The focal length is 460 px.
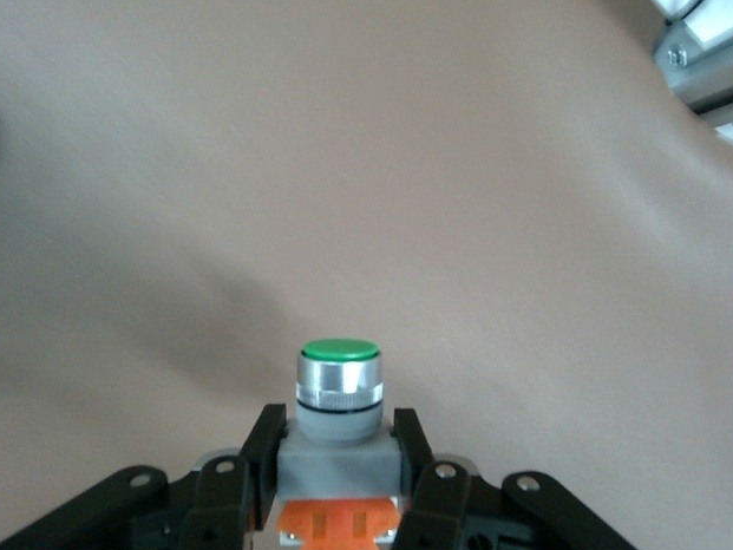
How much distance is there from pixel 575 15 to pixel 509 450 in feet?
0.839

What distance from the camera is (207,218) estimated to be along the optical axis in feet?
0.748

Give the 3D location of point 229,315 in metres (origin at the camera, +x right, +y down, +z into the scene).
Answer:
(-0.069, 0.021, 0.231)

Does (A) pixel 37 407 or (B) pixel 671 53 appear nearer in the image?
(A) pixel 37 407

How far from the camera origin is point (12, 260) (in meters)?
0.212

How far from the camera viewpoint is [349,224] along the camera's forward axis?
0.242 metres

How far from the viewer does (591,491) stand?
273 millimetres

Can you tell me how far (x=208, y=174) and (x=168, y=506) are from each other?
16.3 cm

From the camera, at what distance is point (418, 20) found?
0.811ft

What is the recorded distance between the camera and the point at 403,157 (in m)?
0.247

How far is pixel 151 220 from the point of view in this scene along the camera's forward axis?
223 mm

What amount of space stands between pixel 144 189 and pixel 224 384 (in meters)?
0.104

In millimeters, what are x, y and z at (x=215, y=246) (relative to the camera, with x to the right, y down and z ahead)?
(-76, -14, 229)

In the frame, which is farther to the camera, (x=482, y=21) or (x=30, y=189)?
(x=482, y=21)

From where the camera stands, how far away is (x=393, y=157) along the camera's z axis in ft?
0.807

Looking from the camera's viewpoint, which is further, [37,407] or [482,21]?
[482,21]

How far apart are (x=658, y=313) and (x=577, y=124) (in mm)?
126

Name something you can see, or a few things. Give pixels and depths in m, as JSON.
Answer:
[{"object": "green cap", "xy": [340, 349], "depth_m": 0.139}]
